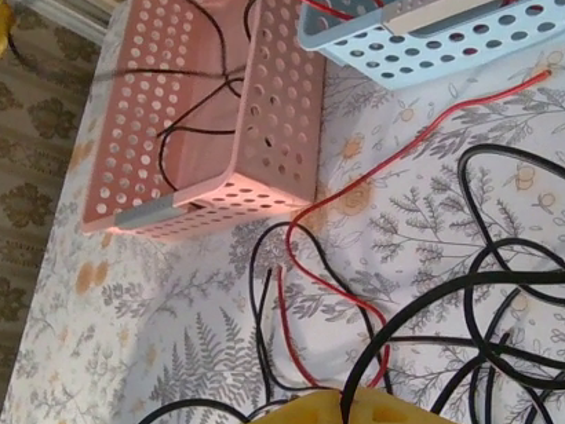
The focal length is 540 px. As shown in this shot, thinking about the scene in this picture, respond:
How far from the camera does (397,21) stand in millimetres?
266

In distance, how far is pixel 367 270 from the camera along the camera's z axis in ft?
1.109

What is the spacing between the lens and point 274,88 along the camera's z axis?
1.223 feet

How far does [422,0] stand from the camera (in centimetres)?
25.3

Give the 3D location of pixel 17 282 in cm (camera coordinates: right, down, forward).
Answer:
(-37.4, 10.1, 80.0)

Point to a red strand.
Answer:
(404, 150)

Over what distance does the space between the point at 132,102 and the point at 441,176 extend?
1.078ft

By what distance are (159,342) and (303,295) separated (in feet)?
0.587

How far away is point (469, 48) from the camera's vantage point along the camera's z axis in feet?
0.971

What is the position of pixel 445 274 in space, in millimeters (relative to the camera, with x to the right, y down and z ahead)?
(92, 35, 295)

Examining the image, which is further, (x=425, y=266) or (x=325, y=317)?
(x=325, y=317)

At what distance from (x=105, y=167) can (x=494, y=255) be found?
35.5 centimetres

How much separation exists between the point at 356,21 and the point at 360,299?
165 mm

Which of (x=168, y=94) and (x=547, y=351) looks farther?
(x=168, y=94)

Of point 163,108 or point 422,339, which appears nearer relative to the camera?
point 422,339

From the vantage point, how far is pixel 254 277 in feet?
1.370

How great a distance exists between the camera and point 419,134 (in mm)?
339

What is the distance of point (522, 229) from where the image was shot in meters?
0.269
